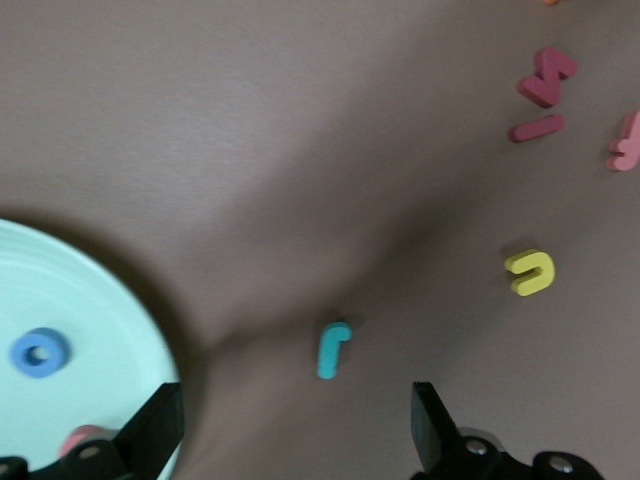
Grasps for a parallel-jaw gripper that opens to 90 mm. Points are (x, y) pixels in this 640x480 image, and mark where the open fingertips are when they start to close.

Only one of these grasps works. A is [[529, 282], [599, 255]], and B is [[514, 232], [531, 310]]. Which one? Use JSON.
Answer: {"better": "B", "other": "finger_hits_object"}

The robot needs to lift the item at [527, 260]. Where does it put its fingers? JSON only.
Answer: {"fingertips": [[492, 285], [563, 255]]}

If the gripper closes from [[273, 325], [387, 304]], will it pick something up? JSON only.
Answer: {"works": false, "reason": "slips"}

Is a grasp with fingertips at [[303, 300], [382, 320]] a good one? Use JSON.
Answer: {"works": false, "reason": "slips"}

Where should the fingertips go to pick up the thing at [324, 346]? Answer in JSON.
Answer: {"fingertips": [[299, 337], [357, 356]]}

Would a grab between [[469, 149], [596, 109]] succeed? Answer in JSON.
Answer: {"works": true}

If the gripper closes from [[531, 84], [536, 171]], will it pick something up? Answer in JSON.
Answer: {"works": false, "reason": "blocked"}

